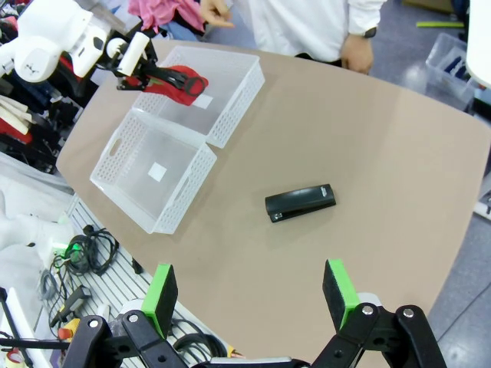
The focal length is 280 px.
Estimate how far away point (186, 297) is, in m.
0.518
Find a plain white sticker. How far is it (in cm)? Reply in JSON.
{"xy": [157, 170], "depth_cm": 65.1}
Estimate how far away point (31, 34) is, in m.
0.322
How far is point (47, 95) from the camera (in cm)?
143.6
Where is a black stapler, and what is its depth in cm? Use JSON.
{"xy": [284, 206], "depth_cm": 45.6}
